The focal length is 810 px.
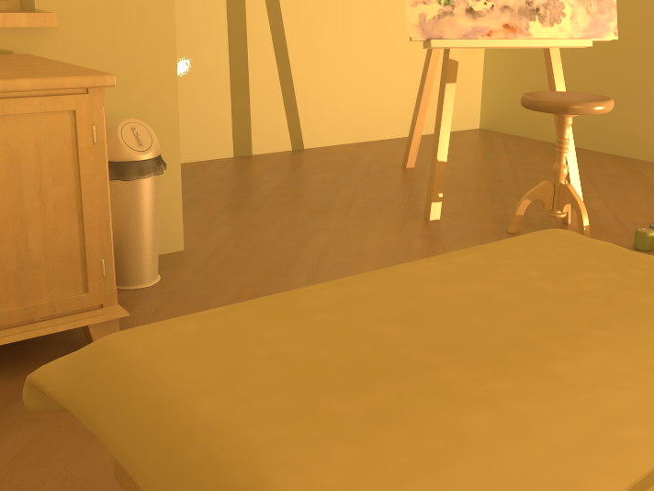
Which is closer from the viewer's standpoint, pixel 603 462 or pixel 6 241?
pixel 603 462

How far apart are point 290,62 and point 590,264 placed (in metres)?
3.39

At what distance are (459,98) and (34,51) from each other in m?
3.58

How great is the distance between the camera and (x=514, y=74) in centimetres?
541

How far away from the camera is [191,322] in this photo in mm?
1269

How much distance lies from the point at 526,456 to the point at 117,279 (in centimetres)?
191

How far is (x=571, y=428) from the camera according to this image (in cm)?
98

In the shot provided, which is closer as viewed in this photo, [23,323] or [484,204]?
[23,323]

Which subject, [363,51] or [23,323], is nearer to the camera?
[23,323]

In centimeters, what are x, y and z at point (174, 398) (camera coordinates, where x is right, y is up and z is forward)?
(-19, -19, 105)

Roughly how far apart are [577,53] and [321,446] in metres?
4.57

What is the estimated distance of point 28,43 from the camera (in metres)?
2.49

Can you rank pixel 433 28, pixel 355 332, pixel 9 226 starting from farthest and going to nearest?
pixel 433 28
pixel 9 226
pixel 355 332

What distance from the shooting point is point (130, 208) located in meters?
2.52

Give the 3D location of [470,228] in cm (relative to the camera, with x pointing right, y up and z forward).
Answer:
(59, 7, 332)

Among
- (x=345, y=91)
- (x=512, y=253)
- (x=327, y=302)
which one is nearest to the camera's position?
(x=327, y=302)

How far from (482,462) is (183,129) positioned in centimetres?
373

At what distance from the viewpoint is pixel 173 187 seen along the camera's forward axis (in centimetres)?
290

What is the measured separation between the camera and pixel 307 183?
4.04 m

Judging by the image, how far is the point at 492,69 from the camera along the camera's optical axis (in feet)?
18.3

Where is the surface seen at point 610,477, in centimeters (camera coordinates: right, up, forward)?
(31, -25, 88)

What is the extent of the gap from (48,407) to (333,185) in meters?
2.82

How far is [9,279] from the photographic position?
1953 mm
